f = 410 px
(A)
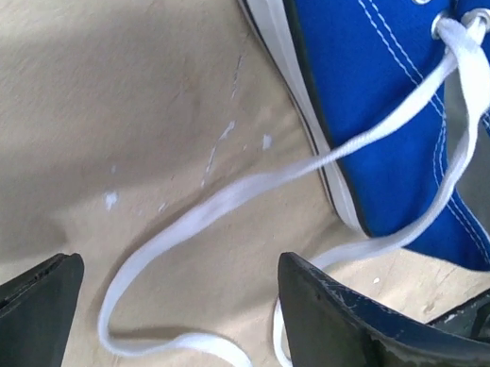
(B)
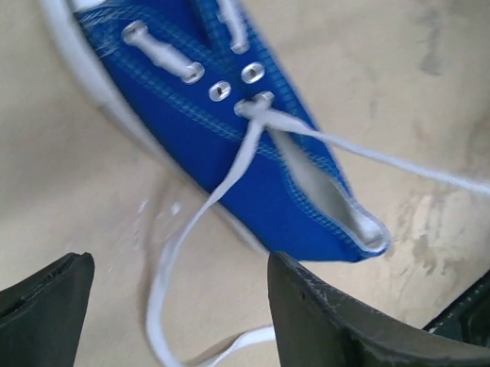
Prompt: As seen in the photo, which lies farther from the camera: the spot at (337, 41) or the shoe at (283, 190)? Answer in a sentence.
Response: As for the spot at (337, 41) and the shoe at (283, 190), the farther away is the spot at (337, 41).

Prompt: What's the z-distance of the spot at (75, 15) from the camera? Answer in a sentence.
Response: The range from the camera to the spot at (75, 15) is 6.9 in.

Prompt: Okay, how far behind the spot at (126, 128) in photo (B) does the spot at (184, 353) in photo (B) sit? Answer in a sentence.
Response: From the viewpoint, the spot at (184, 353) in photo (B) is farther than the spot at (126, 128) in photo (B) by approximately 1.6 in.

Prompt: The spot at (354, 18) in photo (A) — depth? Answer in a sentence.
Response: Along the camera's viewing axis, the spot at (354, 18) in photo (A) is 5.2 in out.

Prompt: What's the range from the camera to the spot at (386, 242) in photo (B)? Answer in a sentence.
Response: The spot at (386, 242) in photo (B) is at a depth of 9.8 in.

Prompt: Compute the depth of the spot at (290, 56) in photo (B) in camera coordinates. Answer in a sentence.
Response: By my estimate, the spot at (290, 56) in photo (B) is 11.3 in from the camera.

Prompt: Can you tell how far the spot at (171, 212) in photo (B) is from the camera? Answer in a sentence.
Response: The distance from the camera to the spot at (171, 212) in photo (B) is 9.7 in.

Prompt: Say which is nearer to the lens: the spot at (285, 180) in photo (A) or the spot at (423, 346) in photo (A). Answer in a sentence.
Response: From the camera's viewpoint, the closer of the spot at (285, 180) in photo (A) and the spot at (423, 346) in photo (A) is the spot at (423, 346) in photo (A).

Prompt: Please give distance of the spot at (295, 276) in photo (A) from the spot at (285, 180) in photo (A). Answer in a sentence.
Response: A straight line from the spot at (295, 276) in photo (A) to the spot at (285, 180) in photo (A) would be 2.7 in long.

